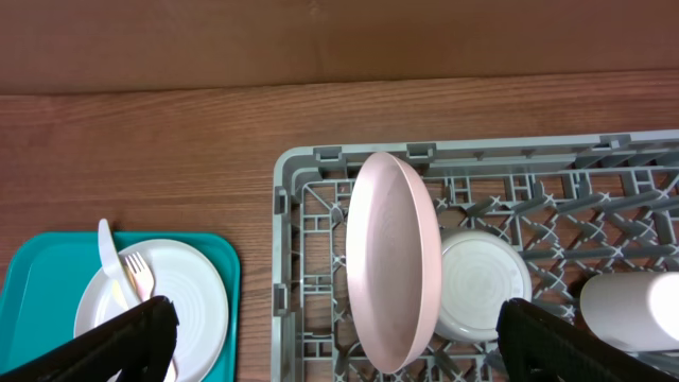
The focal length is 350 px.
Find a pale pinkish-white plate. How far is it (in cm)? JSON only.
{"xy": [392, 264], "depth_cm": 33.2}
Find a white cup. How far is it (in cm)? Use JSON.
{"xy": [638, 311], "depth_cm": 28.8}
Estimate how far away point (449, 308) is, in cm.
31.2
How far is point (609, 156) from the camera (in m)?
0.374
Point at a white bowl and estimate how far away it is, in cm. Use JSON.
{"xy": [483, 285], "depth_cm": 31.3}
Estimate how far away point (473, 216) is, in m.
0.419
